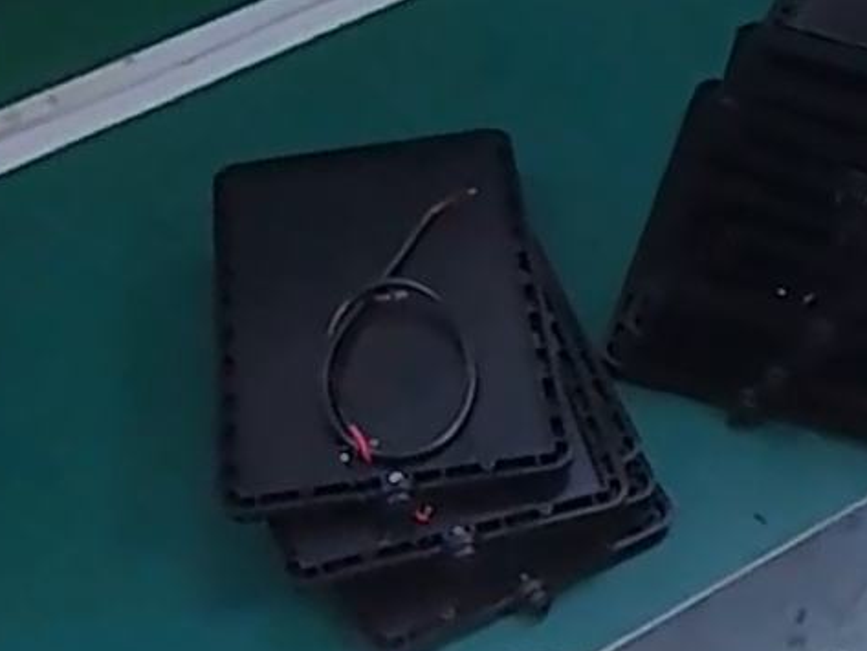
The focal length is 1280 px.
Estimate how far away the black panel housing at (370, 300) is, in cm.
46.1
